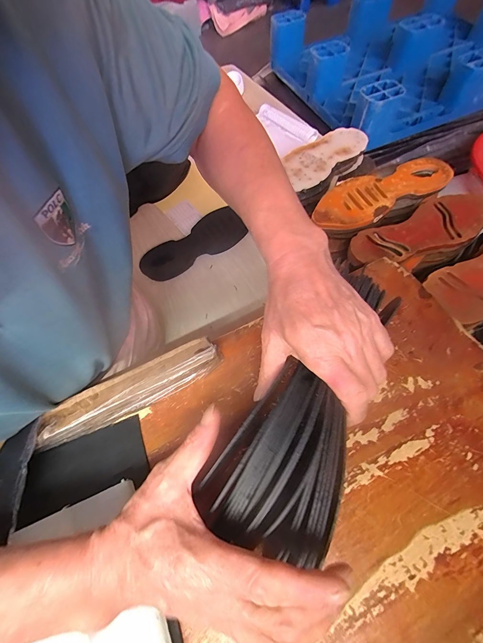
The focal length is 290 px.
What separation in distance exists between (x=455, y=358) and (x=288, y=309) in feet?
0.733

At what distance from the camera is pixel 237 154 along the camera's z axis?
0.948ft

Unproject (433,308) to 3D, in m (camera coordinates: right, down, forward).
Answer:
(0.237, -0.016, 0.360)

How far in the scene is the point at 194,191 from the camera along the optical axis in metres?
0.719

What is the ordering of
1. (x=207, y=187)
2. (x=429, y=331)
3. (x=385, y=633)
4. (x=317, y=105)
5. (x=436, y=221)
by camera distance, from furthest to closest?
(x=317, y=105) → (x=207, y=187) → (x=436, y=221) → (x=429, y=331) → (x=385, y=633)

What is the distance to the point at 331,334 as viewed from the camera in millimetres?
229

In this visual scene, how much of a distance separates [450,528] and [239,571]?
0.219m

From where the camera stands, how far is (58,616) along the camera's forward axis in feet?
0.620

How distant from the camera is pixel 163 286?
25.08 inches

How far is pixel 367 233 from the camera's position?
0.504m

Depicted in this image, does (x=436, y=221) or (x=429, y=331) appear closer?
(x=429, y=331)

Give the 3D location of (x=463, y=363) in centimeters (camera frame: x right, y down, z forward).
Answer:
(24.7, 4.7, 32.6)

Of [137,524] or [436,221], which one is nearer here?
[137,524]

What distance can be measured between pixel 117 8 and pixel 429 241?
0.493m

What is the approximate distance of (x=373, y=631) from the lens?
23.8 cm

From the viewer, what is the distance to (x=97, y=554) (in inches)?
7.81

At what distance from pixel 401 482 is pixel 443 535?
4.9 centimetres

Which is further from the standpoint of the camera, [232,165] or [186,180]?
[186,180]

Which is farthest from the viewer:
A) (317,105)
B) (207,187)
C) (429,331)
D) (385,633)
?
(317,105)

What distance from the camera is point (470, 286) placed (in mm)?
431

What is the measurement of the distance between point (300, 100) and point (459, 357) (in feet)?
3.599

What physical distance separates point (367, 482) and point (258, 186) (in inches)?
12.00

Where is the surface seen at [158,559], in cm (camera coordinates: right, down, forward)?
(-5.1, 14.7, 18.1)
